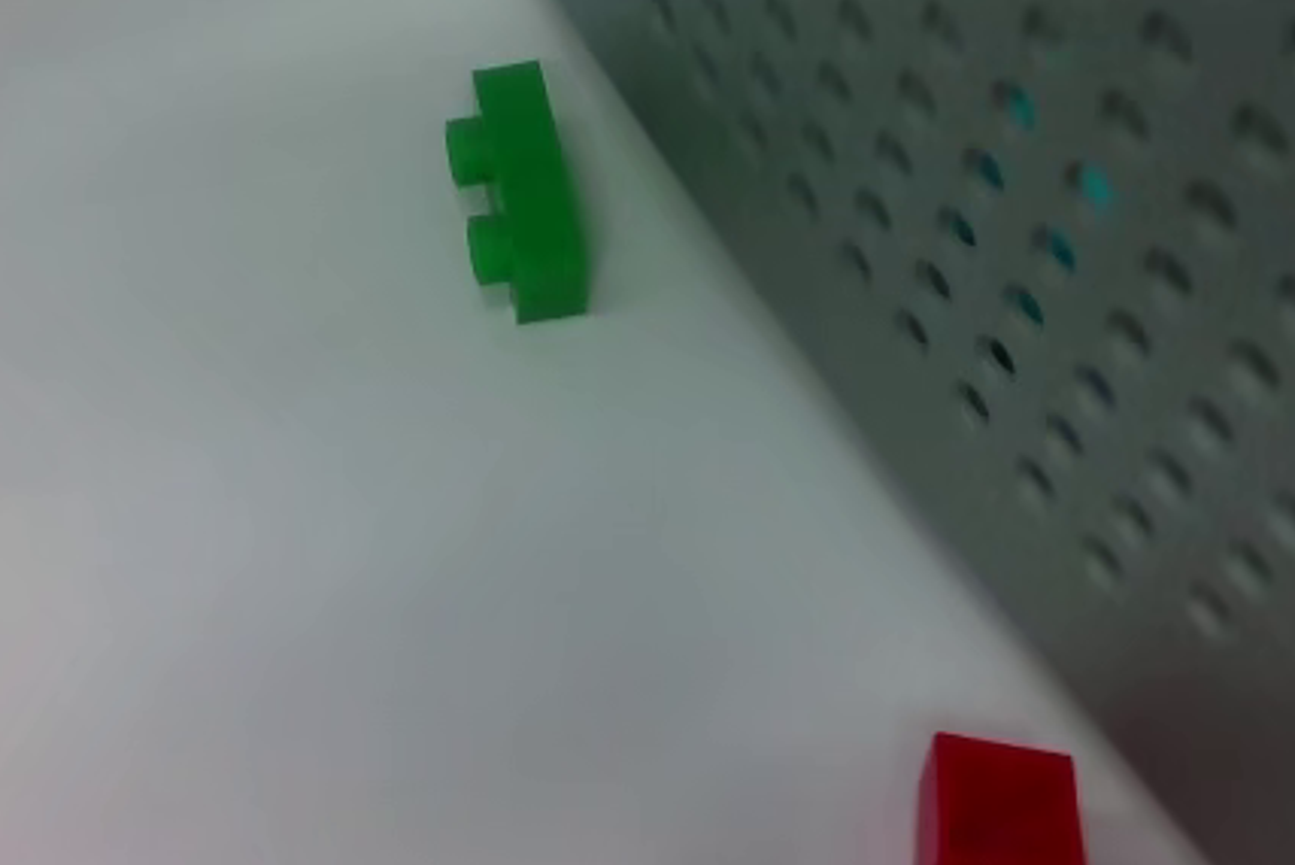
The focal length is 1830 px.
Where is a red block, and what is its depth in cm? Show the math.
Pixel: (1002, 839)
Opposite edges: (917, 828), (1084, 828)
Size in pixels = 1084 - 917 = 167 px
Actual size: about 1.7 cm
Depth = focal length * actual size / size in pixels = 1830 * 1.7 / 167 = 18.6 cm
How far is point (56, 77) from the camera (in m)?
0.255
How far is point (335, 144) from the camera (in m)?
0.252
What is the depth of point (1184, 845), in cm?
20.5
